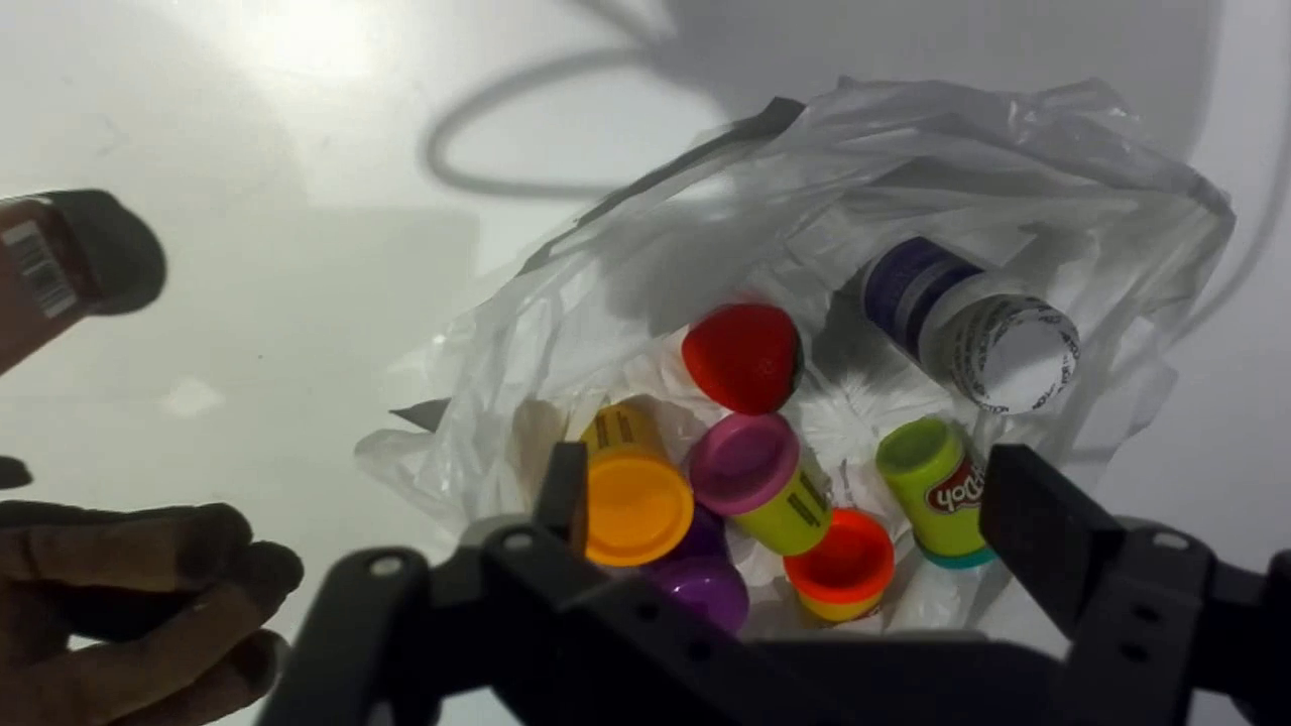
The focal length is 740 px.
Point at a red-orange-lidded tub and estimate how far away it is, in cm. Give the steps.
Location: (838, 564)
Edge pixels: (804, 608), (886, 529)
Size in the image = √((886 - 804)² + (608 - 529)²) = 114 px
Actual size ≈ 5.4 cm
Distance from the camera = focal length · actual size / size in the image = 740 · 5.4 / 114 = 35.1 cm
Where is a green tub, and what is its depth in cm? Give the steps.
Location: (929, 489)
Edge pixels: (912, 422), (963, 566)
Size in the image = √((963 - 912)² + (566 - 422)²) = 153 px
Actual size ≈ 6.9 cm
Distance from the camera = focal length · actual size / size in the image = 740 · 6.9 / 153 = 33.4 cm
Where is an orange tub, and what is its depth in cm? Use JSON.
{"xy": [638, 504], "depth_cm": 28.4}
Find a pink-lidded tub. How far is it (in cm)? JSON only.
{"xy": [761, 478], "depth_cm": 30.3}
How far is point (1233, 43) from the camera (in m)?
0.297
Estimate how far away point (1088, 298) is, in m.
0.293
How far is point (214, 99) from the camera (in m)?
0.255
